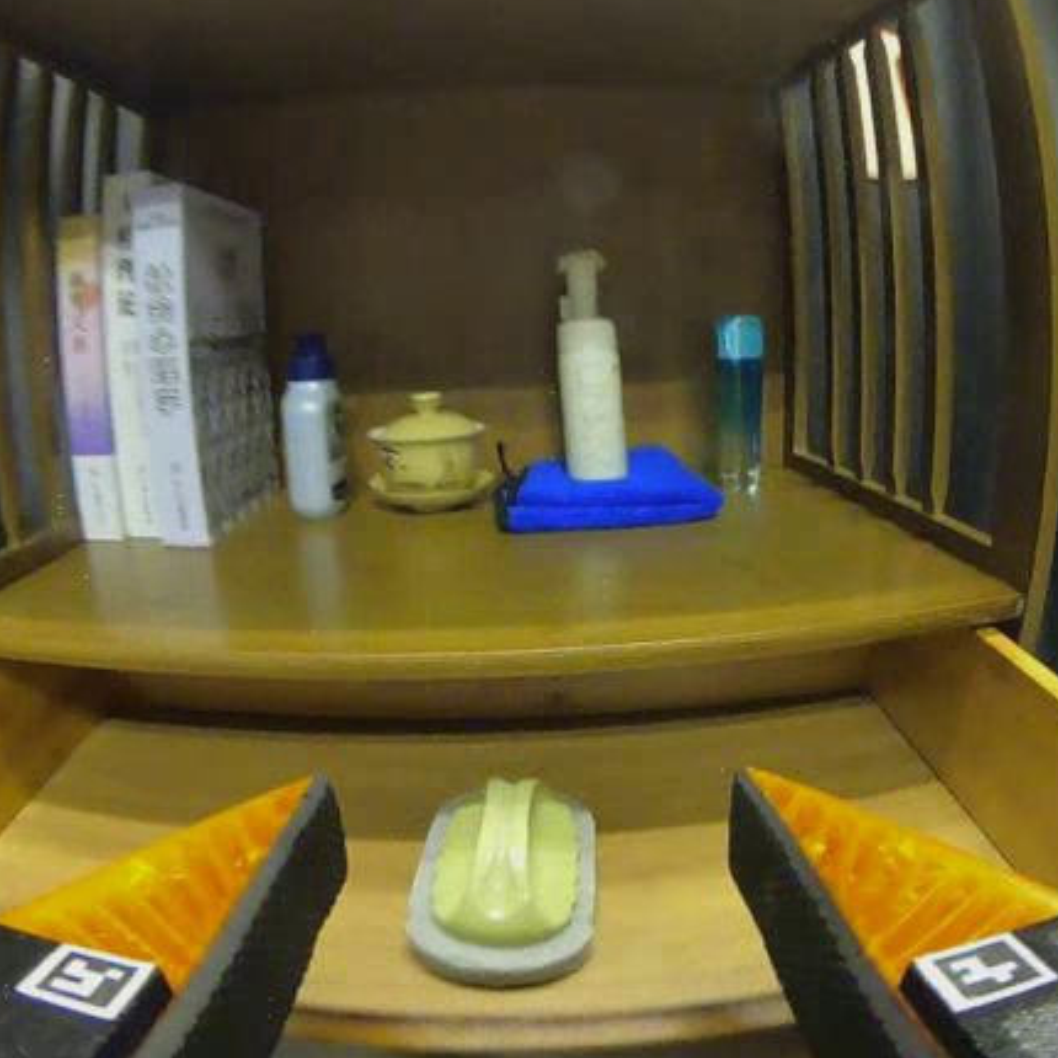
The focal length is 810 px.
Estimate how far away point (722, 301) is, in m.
0.644
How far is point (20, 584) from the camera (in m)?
0.386
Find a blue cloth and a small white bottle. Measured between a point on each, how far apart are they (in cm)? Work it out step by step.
Blue cloth: pixel (663, 495), depth ≈ 49.7 cm
Small white bottle: pixel (586, 335), depth ≈ 56.3 cm
Gap across the image ≈ 13.2 cm
Depth gap = 56.3 - 49.7 = 6.6 cm
Straight-line distance = √(gap across the image² + depth gap²) = √(13.2² + 6.6²) = 14.8 cm
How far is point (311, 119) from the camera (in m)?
0.606
